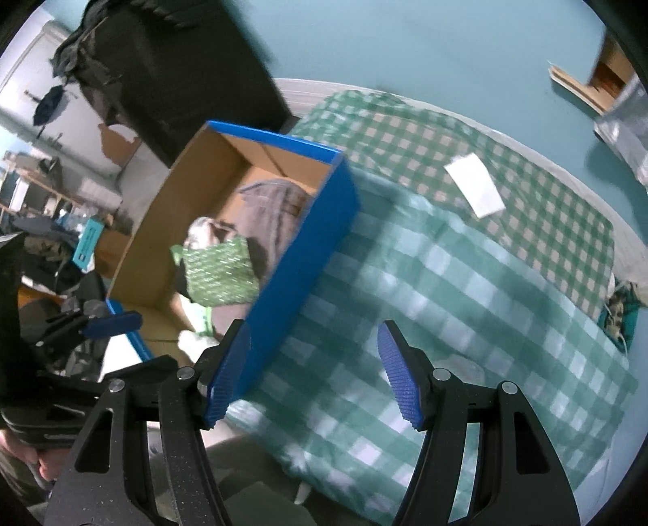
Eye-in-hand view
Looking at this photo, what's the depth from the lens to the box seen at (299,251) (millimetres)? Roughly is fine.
225 mm
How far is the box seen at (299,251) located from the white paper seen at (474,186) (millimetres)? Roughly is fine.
606 mm
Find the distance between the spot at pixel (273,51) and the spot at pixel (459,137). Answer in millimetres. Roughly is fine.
748 mm
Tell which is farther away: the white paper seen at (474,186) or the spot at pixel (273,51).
the spot at pixel (273,51)
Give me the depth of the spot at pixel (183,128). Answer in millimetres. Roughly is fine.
709 mm
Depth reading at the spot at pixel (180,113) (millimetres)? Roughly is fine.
665 mm
